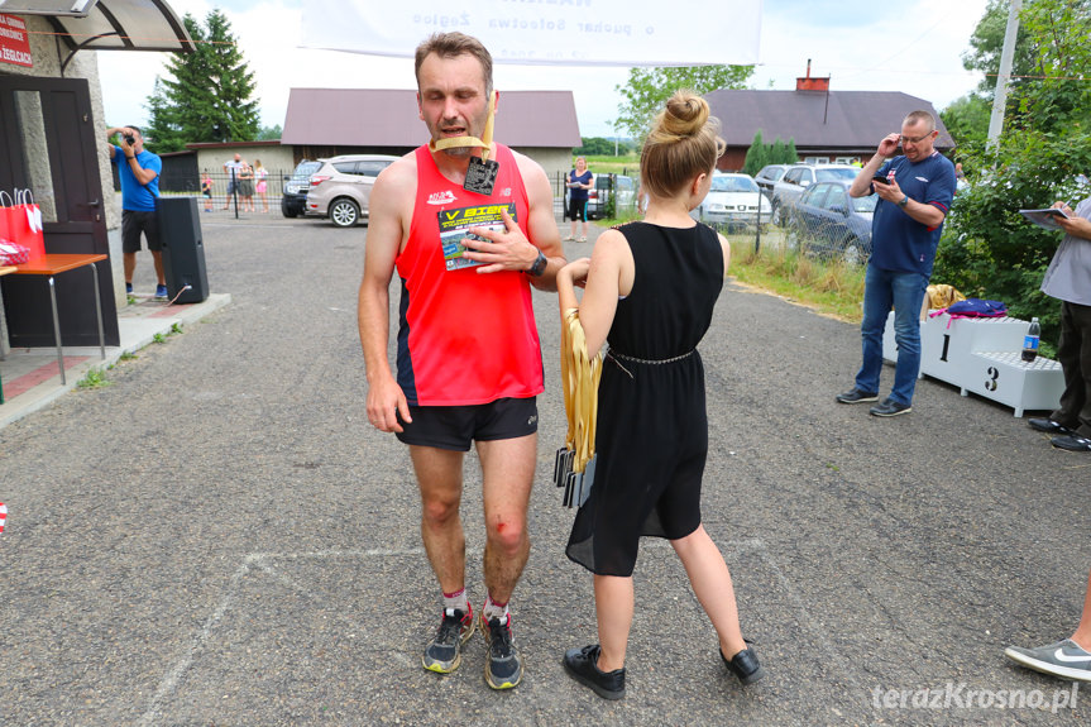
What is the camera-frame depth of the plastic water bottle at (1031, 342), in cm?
569.9
